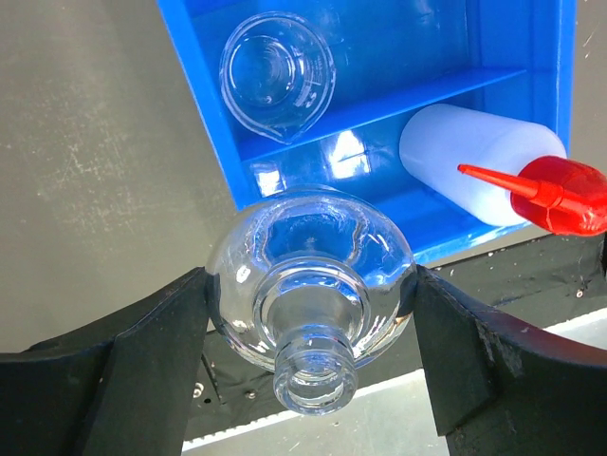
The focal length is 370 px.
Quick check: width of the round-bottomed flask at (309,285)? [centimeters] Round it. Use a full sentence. The real-world width of the round-bottomed flask at (309,285) is close to 7 centimeters.
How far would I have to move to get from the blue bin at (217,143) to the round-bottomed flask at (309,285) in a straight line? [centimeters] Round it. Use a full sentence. From the blue bin at (217,143) to the round-bottomed flask at (309,285) it is 9 centimeters.
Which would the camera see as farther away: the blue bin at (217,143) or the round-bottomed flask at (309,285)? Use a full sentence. Between the round-bottomed flask at (309,285) and the blue bin at (217,143), the one that lies farther from the camera is the blue bin.
